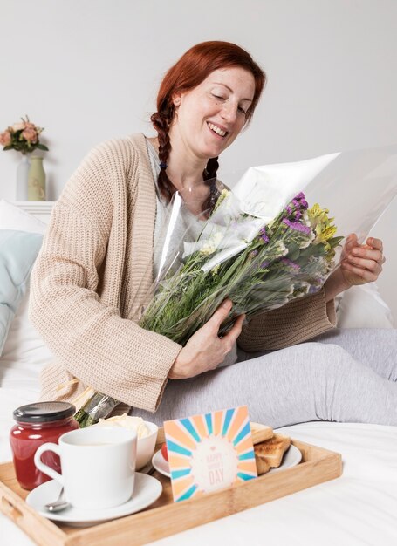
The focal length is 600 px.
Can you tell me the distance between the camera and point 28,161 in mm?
2641

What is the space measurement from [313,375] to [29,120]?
195 centimetres

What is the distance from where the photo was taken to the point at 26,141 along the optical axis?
2.56m

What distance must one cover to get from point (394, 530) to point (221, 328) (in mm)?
654

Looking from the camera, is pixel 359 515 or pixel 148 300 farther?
pixel 148 300

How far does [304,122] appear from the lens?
3.06 metres

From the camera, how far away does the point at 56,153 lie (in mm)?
2719

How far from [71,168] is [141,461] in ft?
6.70

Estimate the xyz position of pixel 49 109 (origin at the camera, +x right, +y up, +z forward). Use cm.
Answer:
(-67, 73, 268)

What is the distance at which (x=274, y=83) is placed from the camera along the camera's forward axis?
3.01 metres

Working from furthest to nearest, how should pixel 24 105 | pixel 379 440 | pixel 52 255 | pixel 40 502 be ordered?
pixel 24 105 > pixel 52 255 > pixel 379 440 > pixel 40 502

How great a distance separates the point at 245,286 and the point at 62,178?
5.62ft

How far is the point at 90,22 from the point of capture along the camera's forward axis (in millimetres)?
2705

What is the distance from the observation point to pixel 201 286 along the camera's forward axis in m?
1.24

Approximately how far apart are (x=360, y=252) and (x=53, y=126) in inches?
65.7

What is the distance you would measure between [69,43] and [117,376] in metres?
1.96

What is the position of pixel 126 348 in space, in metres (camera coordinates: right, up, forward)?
(-0.15, -0.15, 1.23)

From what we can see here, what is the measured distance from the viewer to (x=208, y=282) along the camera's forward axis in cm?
125

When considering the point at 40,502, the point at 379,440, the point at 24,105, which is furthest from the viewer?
the point at 24,105

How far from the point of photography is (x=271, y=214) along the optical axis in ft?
4.00

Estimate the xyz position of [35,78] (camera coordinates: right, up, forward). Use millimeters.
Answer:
(-720, 857, 2645)

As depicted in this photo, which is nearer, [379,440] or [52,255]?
[379,440]

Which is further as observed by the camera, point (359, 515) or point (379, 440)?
point (379, 440)
